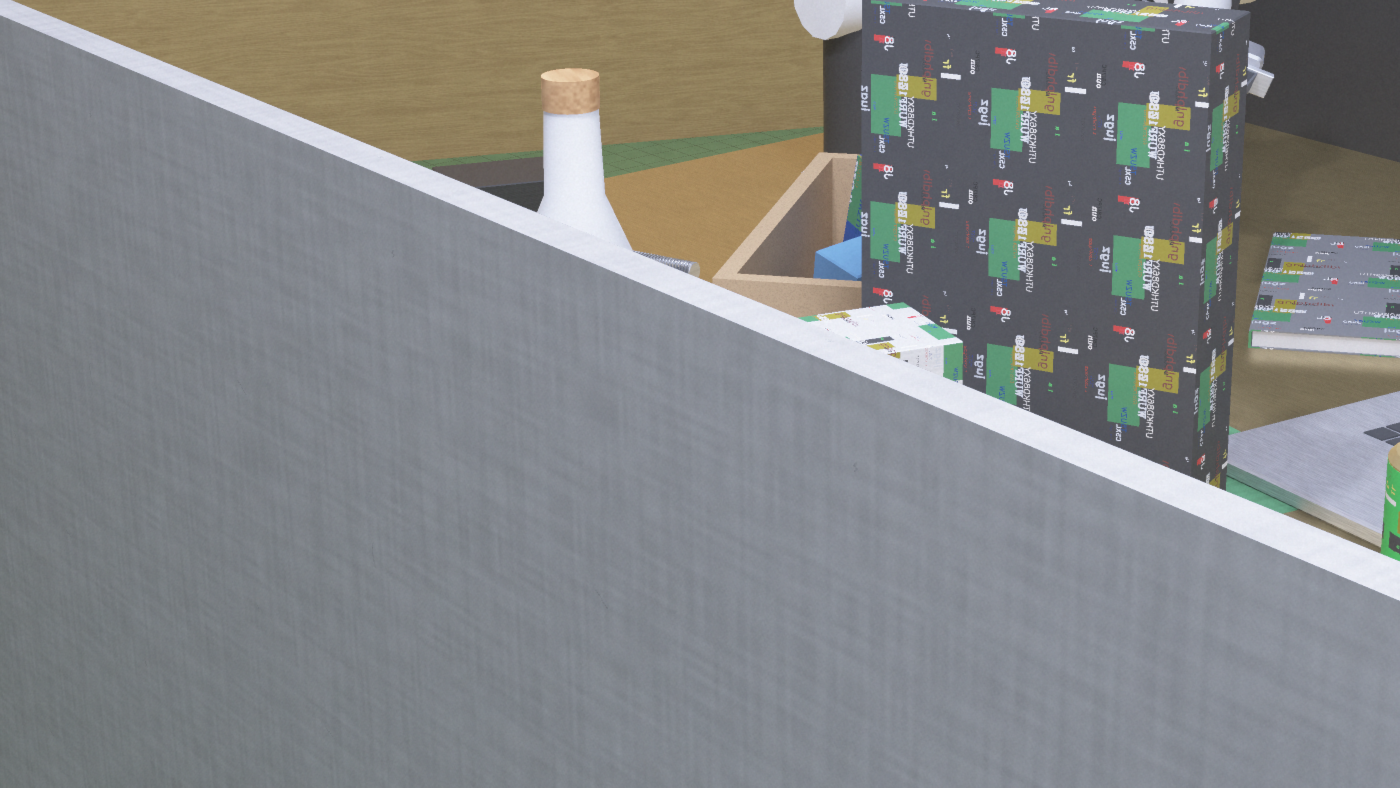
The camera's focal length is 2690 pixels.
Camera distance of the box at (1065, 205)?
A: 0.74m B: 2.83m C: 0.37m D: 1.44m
D
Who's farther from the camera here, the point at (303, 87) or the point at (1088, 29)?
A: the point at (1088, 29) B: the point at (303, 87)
B
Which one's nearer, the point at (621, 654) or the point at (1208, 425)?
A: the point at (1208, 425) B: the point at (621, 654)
B
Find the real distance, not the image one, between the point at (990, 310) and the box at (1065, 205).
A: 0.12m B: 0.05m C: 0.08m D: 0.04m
C
